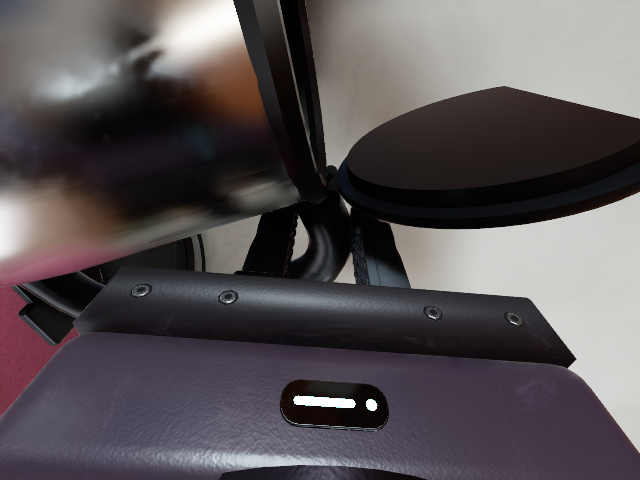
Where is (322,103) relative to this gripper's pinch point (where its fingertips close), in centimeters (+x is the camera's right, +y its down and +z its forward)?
(0.1, -17.5, 25.3)

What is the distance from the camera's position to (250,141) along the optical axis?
0.210ft

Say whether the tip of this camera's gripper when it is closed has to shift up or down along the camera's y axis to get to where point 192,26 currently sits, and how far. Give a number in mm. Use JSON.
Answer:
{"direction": "up", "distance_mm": 17}

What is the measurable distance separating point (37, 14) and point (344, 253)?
0.116 m

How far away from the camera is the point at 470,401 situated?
54mm

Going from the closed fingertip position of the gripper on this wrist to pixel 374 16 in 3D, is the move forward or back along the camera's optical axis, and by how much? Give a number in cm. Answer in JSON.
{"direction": "forward", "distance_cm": 20.3}

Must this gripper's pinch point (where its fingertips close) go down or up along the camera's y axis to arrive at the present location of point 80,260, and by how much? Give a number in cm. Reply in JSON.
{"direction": "down", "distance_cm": 2.6}

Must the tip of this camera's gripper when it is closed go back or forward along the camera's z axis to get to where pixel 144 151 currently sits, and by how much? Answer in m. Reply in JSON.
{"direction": "back", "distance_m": 0.101}

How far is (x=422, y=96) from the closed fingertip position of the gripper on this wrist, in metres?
0.340

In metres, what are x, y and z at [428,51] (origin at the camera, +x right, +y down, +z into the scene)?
(0.142, -0.247, 0.385)

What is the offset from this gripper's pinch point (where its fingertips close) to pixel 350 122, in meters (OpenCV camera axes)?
(0.042, -0.153, 0.266)

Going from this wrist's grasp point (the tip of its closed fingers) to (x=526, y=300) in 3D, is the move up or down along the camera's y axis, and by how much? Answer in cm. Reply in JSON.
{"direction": "down", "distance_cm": 3.5}

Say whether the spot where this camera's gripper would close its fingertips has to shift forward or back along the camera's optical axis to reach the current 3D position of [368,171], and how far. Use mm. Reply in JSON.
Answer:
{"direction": "back", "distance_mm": 54}

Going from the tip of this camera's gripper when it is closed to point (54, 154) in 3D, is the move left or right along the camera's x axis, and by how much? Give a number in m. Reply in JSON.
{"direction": "left", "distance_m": 0.056}

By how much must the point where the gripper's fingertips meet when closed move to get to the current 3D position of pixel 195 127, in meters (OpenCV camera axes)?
(-0.028, -0.004, -0.103)

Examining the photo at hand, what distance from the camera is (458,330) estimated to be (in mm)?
69

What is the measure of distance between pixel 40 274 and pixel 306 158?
0.331 ft

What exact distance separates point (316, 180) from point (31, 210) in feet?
0.221

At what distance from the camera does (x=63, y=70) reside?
1.97 inches

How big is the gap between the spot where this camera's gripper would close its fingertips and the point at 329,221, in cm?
3.7
